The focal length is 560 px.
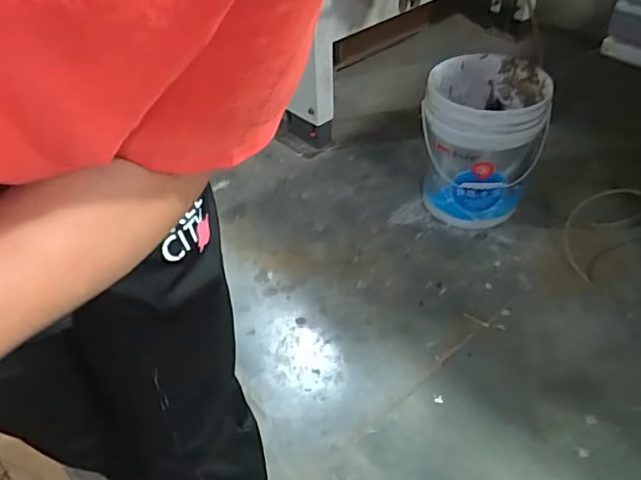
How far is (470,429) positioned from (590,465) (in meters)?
0.230

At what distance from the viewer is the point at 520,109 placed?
1374mm

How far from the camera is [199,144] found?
0.282m

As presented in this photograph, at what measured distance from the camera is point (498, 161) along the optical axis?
1.355 m

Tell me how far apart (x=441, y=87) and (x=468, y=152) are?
193 millimetres

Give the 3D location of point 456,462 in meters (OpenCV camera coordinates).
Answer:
(0.260, 0.424, 1.066)

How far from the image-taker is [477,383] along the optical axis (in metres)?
1.136

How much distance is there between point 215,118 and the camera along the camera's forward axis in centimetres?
26.4

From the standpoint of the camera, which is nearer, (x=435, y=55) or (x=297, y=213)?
(x=297, y=213)

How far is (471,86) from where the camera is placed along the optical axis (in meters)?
1.523

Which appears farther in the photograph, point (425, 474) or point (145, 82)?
point (425, 474)

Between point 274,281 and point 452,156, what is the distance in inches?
21.87

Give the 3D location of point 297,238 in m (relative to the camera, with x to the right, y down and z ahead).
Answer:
(-0.068, -0.006, 1.610)

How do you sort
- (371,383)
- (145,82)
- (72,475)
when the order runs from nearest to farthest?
(145,82) → (72,475) → (371,383)

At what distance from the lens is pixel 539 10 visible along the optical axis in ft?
6.327

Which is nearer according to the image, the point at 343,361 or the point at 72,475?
the point at 72,475

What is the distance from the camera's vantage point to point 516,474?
1101mm

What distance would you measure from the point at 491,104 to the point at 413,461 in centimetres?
94.9

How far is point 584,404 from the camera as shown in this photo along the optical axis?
1.090 metres

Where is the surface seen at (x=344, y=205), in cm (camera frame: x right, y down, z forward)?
(6.8, -9.6, 155.9)

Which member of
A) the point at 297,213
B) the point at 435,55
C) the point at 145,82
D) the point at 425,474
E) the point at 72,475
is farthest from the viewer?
the point at 435,55

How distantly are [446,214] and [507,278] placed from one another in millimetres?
256

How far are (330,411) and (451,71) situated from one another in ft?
2.880
